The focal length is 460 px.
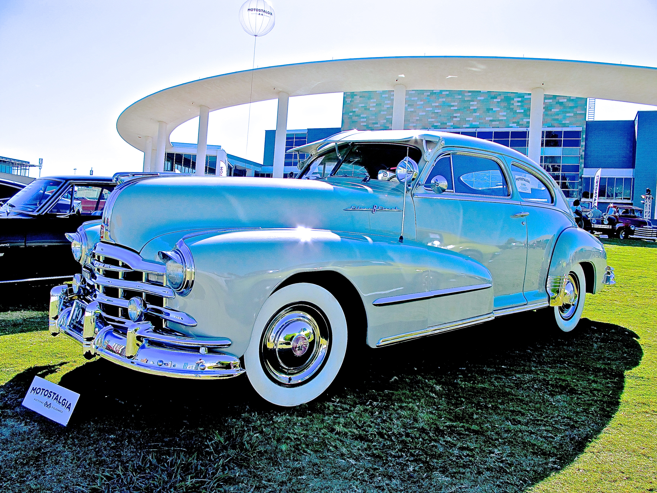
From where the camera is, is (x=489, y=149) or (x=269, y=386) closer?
(x=269, y=386)

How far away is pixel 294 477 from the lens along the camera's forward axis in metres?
1.89

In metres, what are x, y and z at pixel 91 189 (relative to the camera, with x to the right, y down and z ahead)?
(-3.05, -0.73, 5.87)

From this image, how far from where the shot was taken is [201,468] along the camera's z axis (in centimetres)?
189

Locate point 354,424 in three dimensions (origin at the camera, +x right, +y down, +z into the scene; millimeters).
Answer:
(136, 927, 2391)

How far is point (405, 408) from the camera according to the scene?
8.57 feet

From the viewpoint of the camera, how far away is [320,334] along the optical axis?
2.58 m

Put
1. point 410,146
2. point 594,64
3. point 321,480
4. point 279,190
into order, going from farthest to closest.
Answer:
point 594,64, point 410,146, point 279,190, point 321,480

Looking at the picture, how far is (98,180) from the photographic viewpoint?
19.2ft

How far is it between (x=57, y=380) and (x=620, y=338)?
4.58 meters

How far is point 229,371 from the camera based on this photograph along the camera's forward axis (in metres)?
2.08

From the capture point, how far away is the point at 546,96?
1260 inches

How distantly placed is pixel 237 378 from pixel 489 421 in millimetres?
1422

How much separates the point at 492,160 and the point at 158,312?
3033mm

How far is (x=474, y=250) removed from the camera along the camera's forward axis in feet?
11.6

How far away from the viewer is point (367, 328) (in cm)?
267

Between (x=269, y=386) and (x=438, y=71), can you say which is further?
(x=438, y=71)

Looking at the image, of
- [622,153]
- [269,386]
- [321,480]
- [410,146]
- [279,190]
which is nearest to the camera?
[321,480]

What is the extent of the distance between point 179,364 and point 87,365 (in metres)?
1.49

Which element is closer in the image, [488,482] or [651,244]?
[488,482]

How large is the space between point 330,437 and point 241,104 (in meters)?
23.2

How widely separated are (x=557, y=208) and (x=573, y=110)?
107 ft

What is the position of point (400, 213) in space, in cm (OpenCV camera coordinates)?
(50, -23, 316)
